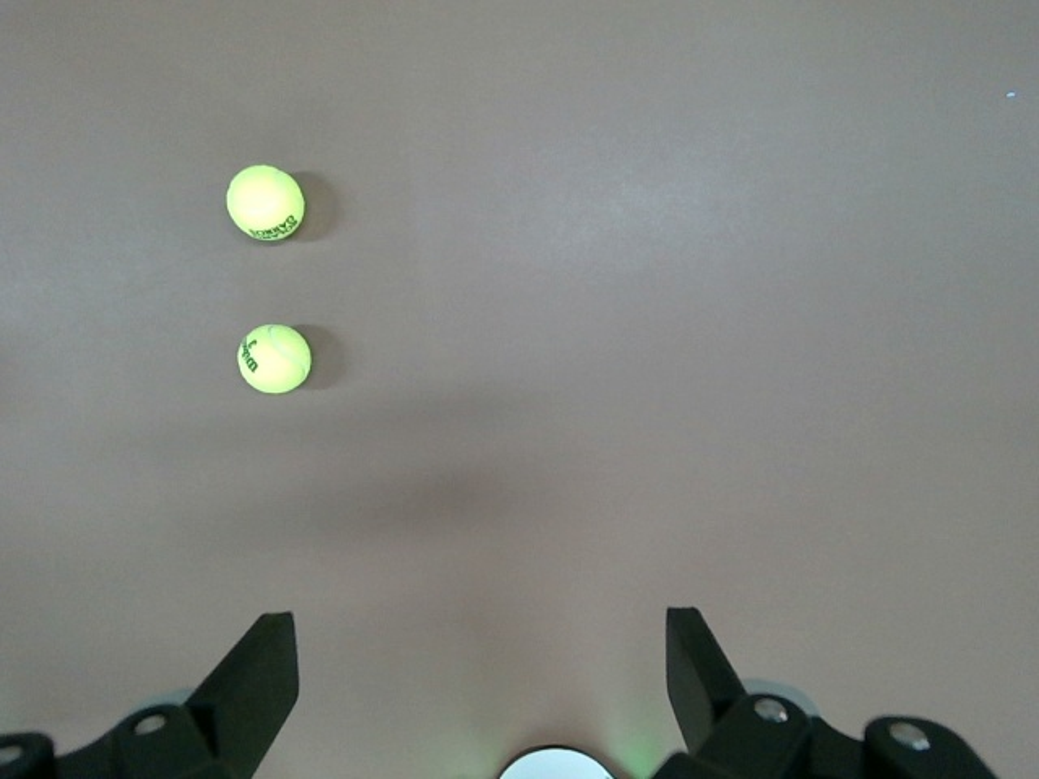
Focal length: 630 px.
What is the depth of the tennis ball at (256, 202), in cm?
54.7
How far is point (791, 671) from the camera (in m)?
0.702
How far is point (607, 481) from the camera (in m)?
0.669
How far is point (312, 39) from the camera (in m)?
0.599
